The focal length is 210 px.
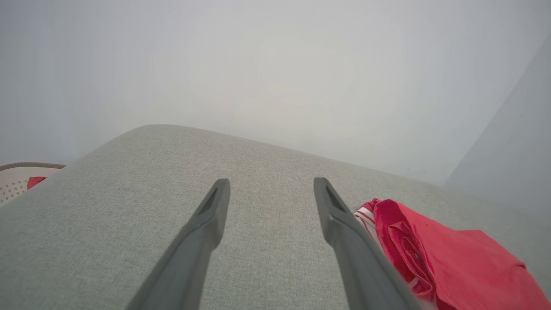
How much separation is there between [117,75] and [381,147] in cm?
87.0

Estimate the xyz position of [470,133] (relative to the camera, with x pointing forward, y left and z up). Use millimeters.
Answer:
(680, -638, 102)

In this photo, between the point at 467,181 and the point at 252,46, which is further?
the point at 467,181

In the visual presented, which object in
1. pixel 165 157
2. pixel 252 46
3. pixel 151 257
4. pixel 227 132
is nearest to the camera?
pixel 151 257

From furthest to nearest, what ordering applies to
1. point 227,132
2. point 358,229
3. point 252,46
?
point 227,132
point 252,46
point 358,229

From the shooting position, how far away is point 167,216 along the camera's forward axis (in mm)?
251

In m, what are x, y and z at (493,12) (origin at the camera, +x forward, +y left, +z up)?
(0.516, -0.568, 0.401)

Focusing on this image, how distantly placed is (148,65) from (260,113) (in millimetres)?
359

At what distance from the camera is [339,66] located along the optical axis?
1.957ft

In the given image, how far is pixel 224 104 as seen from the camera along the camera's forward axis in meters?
0.660

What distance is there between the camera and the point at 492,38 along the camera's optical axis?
54.6cm

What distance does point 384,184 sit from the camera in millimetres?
439

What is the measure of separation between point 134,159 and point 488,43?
906mm

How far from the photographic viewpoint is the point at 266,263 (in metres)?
0.228

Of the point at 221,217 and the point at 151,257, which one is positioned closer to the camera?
the point at 221,217

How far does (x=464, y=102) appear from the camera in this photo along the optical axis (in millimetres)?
633

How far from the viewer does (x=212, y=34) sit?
56.7cm

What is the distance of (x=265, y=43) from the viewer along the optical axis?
574 mm

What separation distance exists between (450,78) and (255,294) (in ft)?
2.493

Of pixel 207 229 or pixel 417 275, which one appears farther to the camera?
pixel 417 275

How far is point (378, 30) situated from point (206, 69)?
483mm

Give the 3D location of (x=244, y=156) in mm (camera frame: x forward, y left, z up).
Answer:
(414, 65, 16)

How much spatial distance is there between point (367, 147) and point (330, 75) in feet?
0.894
